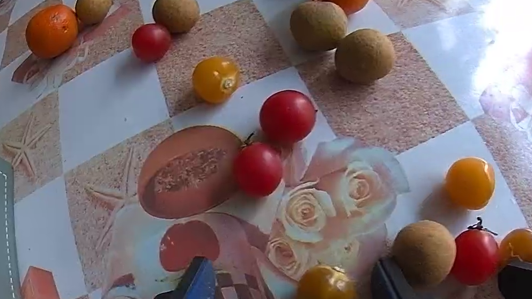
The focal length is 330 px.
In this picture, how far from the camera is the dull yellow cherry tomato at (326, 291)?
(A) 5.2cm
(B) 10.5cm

(B) 10.5cm

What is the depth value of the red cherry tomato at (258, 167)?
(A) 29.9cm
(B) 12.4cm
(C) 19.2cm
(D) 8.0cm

(B) 12.4cm

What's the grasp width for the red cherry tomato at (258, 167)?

1.9cm

